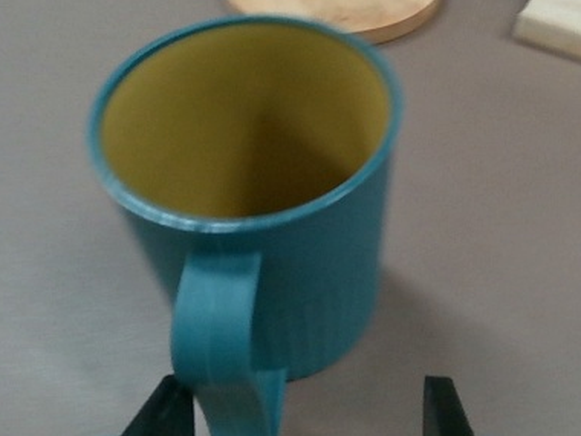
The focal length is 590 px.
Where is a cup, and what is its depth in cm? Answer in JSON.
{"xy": [242, 133], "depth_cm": 20.7}
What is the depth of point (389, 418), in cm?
20.0
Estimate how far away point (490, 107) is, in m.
0.303
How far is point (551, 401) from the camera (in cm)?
20.3
